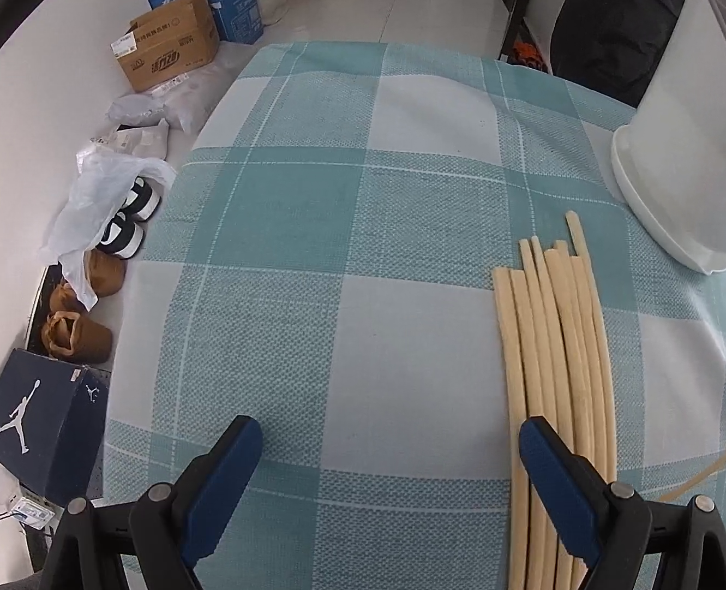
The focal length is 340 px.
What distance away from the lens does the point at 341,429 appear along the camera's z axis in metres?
0.111

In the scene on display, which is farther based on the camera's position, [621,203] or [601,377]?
[621,203]

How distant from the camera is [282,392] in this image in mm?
116

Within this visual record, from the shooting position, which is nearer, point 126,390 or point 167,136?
point 126,390

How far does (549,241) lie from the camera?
0.137 m

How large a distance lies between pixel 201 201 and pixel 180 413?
0.099m

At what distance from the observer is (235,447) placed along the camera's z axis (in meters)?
0.086

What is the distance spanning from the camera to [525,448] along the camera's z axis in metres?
0.094

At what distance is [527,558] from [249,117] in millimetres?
257

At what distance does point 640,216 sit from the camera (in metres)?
0.135

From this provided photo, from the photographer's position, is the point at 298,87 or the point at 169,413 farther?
the point at 298,87

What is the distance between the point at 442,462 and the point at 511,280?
0.077 metres

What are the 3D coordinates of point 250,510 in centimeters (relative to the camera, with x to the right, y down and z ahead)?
(-4.3, 7.7, 10.0)

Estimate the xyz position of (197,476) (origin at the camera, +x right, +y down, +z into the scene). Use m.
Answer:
(-0.044, 0.045, 0.070)

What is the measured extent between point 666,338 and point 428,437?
133mm

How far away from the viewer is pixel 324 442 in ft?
0.359

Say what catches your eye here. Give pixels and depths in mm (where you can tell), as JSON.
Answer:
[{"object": "white utensil holder", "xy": [706, 139]}, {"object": "dark shoe box", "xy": [41, 423]}, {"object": "teal checked tablecloth", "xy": [334, 286], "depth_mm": 131}]

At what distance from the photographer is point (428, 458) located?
106 mm
